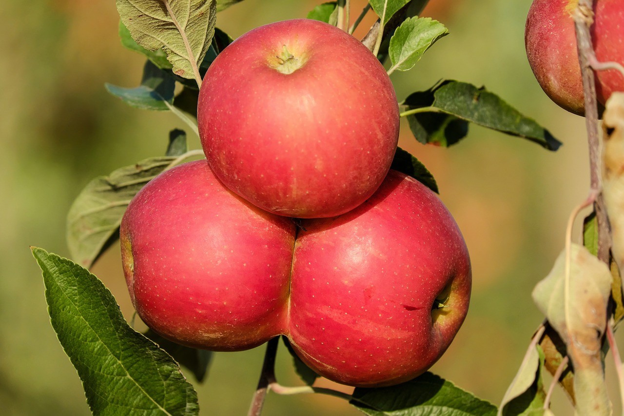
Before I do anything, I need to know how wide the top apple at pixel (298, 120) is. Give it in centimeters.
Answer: About 7.2 centimeters
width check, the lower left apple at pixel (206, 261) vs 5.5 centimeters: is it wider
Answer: Yes
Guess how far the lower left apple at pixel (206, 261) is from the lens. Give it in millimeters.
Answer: About 325 millimeters
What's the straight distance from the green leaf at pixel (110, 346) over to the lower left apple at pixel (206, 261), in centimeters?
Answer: About 5.4 centimeters
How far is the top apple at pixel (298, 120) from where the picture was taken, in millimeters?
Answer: About 301 millimeters
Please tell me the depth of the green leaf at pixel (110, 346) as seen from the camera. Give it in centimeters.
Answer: About 34.1 centimeters
